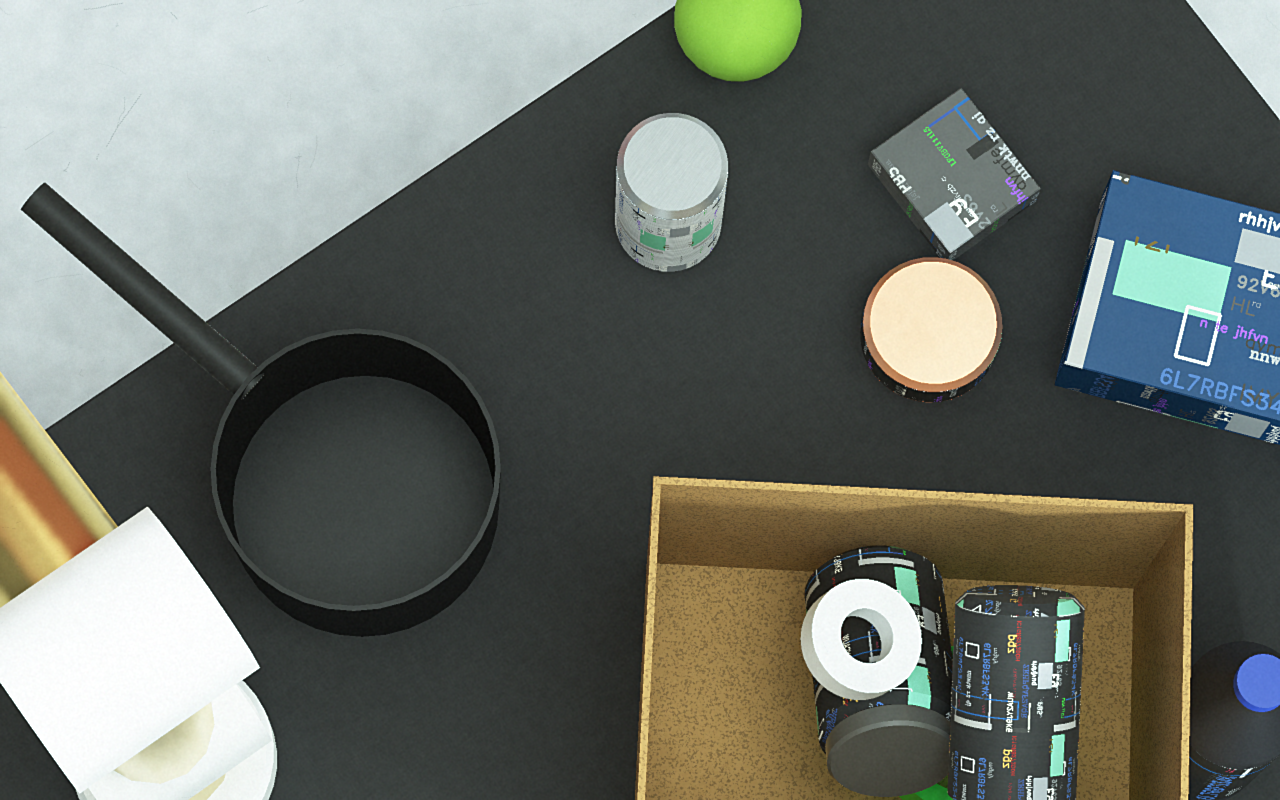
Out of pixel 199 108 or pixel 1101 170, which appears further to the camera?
pixel 199 108

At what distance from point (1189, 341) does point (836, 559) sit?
0.266 metres

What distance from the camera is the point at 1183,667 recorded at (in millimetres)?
2211

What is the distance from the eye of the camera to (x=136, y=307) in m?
2.373

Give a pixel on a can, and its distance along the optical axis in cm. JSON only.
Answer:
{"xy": [670, 191], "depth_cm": 237.5}

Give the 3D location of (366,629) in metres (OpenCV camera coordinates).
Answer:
(-0.164, 0.137, 2.406)

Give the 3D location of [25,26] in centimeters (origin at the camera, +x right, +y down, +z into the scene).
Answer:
(-48.2, -29.3, 315.5)

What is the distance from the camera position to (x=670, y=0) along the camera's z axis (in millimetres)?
3169

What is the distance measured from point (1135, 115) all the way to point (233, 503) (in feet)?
2.008

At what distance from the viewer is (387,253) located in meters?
2.490

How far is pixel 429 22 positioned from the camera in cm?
316.1

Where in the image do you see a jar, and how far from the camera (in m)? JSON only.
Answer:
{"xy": [907, 715], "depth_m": 2.268}

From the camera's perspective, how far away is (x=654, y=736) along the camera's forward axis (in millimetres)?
2416

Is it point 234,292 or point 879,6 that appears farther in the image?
point 234,292

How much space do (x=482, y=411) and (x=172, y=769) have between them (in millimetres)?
314

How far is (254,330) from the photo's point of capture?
8.125ft

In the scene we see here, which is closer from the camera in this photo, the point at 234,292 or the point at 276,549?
the point at 276,549

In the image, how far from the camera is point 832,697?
7.520ft

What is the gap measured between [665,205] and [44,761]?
0.500 metres
